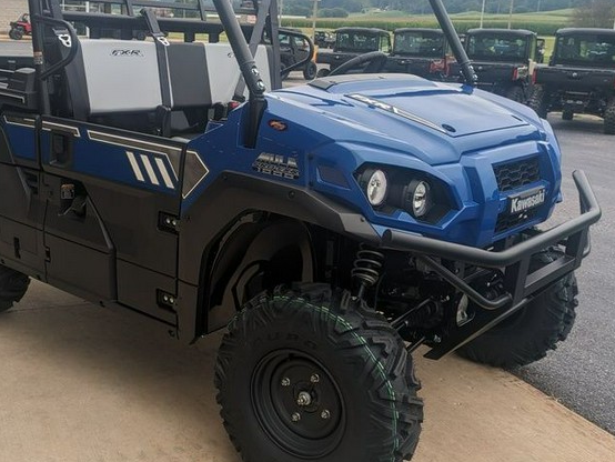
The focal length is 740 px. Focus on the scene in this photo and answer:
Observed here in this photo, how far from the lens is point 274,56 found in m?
4.31

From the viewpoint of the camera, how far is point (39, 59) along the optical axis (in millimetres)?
3225

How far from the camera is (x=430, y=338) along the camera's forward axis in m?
3.00

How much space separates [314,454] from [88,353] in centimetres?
158

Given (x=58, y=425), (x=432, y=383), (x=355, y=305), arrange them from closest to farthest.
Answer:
1. (x=355, y=305)
2. (x=58, y=425)
3. (x=432, y=383)

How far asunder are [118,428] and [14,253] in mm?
1120

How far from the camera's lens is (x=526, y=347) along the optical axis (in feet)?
12.3

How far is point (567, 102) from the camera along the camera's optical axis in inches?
588

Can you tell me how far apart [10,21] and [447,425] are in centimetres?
3970

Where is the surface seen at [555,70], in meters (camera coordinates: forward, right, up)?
(14.59, 4.78, 3.11)

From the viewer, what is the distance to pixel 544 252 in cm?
339

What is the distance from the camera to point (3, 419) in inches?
121

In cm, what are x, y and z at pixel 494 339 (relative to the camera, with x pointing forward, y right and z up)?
(385, 94, -54)

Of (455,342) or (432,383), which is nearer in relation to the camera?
(455,342)

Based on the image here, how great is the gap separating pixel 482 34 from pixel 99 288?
14846 mm

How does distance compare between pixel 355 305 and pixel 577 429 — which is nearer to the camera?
pixel 355 305

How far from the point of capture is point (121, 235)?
10.2ft

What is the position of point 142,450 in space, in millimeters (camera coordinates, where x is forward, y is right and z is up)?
(2945, -656, -869)

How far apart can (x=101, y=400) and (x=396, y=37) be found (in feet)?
52.5

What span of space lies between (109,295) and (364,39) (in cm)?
1831

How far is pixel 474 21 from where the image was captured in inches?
2390

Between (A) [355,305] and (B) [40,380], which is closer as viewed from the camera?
(A) [355,305]

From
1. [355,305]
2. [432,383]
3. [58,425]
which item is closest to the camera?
[355,305]
